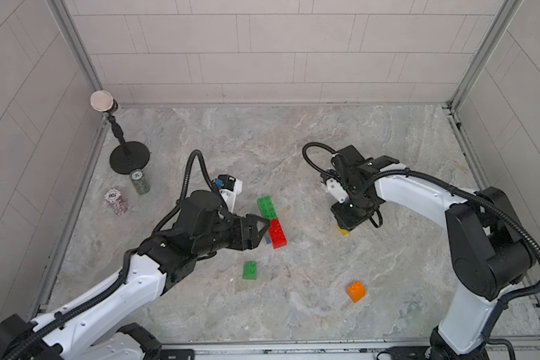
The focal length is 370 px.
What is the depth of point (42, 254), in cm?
91.4
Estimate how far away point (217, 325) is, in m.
0.792
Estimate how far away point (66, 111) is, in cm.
102.4
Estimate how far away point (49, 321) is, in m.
0.433
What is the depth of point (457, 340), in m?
0.616
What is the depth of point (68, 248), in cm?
89.3
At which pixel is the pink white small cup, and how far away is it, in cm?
(119, 204), 92.0 cm
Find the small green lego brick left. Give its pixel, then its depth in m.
(249, 271), 0.848 m
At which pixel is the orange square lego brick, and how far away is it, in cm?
(357, 291), 82.3 cm
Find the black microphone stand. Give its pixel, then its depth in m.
(129, 158), 1.048 m
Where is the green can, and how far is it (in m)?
(138, 179), 0.952 m
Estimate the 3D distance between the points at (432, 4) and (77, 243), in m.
1.101
